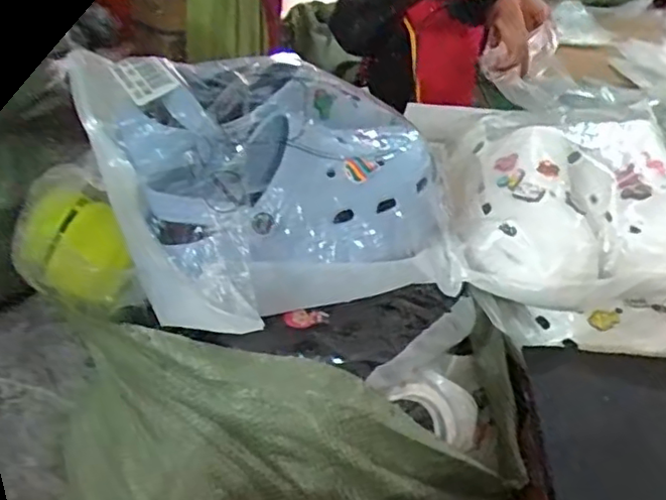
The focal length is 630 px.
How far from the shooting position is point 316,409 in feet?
1.471

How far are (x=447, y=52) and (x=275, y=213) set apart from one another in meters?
0.727

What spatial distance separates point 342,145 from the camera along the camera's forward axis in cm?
48.5

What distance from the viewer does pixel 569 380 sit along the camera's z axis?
525mm

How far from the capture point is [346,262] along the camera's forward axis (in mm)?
477

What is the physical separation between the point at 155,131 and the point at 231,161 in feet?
0.254

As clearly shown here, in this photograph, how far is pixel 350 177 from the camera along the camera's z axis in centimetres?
48.0

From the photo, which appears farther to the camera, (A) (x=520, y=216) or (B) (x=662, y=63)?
(B) (x=662, y=63)

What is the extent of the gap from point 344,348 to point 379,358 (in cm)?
3.0

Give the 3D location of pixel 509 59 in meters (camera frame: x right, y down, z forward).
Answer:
(0.295, -0.318, 1.055)

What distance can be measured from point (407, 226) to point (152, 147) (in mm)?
206

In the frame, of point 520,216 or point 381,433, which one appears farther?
point 520,216

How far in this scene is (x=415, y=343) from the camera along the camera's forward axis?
1.716ft

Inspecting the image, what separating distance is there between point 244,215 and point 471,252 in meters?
0.216

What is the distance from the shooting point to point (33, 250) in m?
0.491

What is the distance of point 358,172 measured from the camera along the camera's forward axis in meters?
0.482

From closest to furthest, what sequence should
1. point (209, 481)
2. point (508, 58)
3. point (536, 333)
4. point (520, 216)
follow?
point (209, 481) < point (520, 216) < point (536, 333) < point (508, 58)

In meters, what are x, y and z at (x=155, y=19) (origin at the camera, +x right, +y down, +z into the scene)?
(-0.562, -0.730, 1.994)

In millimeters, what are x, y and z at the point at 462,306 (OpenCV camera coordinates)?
(120, 52, 579)

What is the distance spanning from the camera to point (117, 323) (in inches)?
18.49

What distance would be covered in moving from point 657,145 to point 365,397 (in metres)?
0.370

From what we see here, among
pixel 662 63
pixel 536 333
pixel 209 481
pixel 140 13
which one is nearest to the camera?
pixel 209 481

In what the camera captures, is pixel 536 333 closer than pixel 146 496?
No
